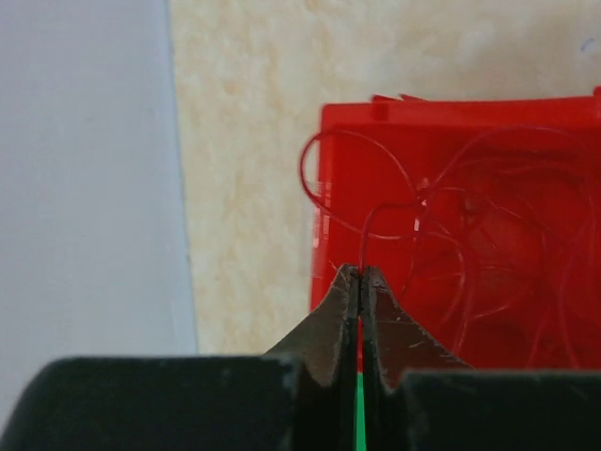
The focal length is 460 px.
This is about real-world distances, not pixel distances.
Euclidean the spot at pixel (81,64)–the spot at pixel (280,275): 0.25 m.
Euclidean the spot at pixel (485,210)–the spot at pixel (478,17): 0.10 m.
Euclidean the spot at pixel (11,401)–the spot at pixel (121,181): 0.19 m.
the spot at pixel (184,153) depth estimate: 0.44 m.
